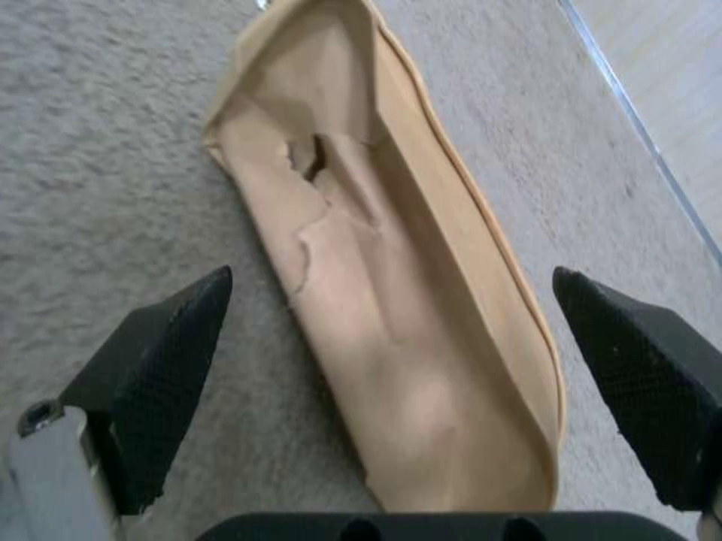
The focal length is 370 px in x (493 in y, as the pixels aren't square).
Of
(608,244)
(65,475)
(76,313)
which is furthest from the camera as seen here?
(608,244)

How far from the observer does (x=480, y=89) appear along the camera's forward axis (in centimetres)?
31.6

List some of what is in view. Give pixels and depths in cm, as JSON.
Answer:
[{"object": "ungrasped tan paper bag", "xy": [392, 300], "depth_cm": 12.9}]

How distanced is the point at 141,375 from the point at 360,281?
0.073 meters

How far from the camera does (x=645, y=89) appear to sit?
1.908 ft

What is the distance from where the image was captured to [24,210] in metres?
0.115

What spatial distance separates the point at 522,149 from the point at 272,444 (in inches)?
11.45

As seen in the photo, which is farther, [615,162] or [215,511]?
[615,162]

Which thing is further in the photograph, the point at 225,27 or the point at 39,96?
the point at 225,27

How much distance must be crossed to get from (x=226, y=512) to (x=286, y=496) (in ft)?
0.069

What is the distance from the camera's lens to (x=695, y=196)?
23.78 inches

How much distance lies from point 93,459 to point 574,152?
0.449 metres

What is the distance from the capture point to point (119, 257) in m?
0.126

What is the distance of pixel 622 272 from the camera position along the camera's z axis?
36.9cm

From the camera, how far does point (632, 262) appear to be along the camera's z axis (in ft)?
1.280

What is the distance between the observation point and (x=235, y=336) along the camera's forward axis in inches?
5.47

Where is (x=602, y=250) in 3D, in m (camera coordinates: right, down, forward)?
(0.234, -0.015, 0.356)

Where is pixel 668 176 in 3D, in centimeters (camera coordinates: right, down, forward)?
(48.7, -11.4, 58.0)
